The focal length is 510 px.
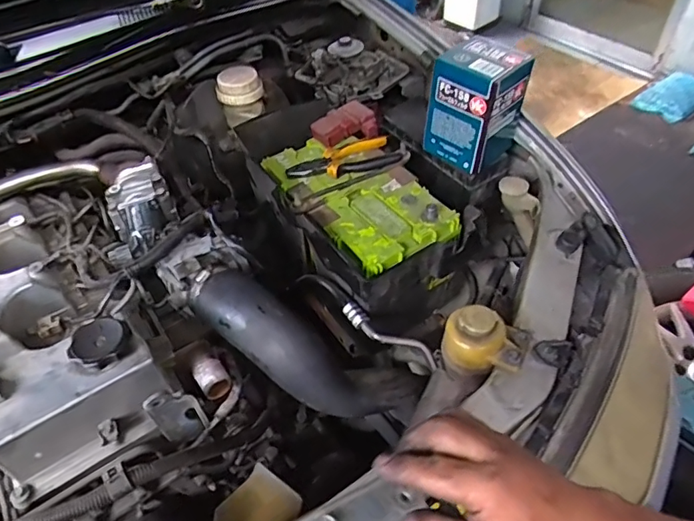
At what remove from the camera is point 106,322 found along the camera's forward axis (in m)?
0.585

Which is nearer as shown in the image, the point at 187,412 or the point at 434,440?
the point at 434,440

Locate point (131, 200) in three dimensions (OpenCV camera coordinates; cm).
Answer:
(-30.8, -8.5, 72.8)

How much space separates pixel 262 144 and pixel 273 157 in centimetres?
2.6

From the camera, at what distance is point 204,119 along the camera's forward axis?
946 mm

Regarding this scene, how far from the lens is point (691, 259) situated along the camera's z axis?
5.964ft

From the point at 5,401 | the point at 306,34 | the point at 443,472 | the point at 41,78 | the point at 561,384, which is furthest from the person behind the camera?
the point at 306,34

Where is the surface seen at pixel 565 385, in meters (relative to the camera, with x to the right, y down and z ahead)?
(0.262, 0.150, 0.609)

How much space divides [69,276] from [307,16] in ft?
2.134

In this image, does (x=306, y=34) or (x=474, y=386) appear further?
(x=306, y=34)

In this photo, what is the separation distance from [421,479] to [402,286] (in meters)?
0.385

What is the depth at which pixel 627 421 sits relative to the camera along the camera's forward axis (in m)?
0.683

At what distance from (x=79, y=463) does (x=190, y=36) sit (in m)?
0.690

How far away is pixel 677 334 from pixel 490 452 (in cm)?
160.4

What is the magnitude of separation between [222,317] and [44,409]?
0.210 metres

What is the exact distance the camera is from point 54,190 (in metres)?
0.846

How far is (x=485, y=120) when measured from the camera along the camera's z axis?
27.39 inches

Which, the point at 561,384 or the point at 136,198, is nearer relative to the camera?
the point at 561,384

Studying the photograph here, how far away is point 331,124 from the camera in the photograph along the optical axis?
0.808 metres

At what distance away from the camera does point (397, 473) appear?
0.349m

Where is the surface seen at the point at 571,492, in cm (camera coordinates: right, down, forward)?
(14.8, 15.4, 33.7)

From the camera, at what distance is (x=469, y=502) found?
1.078 ft

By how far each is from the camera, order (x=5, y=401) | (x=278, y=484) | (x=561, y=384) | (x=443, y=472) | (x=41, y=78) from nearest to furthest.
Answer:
(x=443, y=472) → (x=5, y=401) → (x=561, y=384) → (x=278, y=484) → (x=41, y=78)
